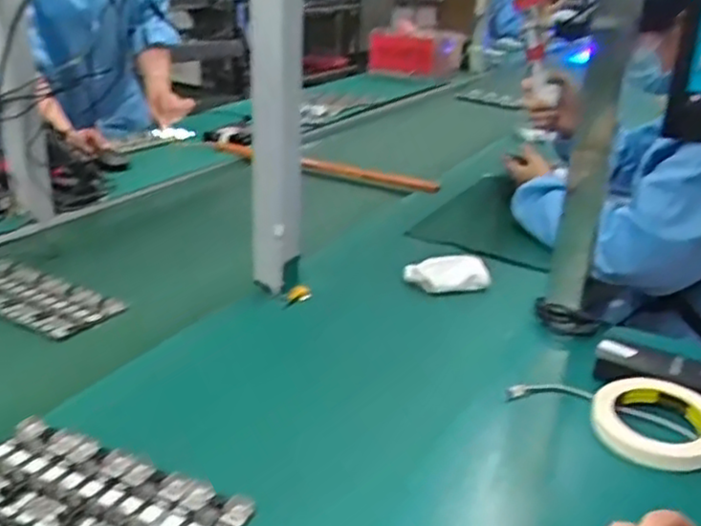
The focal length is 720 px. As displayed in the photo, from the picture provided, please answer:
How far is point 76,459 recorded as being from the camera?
59.0 cm

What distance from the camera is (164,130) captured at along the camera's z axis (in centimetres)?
158.6

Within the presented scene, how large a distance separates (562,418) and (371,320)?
284 mm

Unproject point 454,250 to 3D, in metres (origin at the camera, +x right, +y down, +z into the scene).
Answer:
(0.147, -0.018, 1.027)

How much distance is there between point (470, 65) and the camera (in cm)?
243.3

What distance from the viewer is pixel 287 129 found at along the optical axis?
0.803m

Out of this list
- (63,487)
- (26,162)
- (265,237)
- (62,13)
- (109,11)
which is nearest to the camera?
(63,487)

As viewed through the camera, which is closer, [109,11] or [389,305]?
[389,305]

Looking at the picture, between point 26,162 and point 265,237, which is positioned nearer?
point 265,237

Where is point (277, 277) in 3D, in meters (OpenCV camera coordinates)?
(-0.087, 0.018, 0.870)

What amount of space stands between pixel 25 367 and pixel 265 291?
0.914 ft

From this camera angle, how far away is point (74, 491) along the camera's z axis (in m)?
0.550

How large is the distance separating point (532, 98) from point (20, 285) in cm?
82.1

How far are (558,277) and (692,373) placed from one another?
188 millimetres

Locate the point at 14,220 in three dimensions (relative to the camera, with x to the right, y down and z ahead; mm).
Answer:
(-488, -62, 1047)

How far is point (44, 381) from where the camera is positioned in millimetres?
770

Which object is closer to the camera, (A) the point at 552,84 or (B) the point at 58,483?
(B) the point at 58,483

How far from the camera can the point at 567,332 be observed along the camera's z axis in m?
0.769

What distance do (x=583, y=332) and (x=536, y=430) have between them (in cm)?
14.4

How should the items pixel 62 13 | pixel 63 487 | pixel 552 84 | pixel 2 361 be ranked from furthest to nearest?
pixel 62 13, pixel 552 84, pixel 2 361, pixel 63 487

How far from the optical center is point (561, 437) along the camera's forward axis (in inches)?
26.83

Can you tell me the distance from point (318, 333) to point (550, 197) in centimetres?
42.2

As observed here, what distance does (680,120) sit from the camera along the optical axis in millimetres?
637
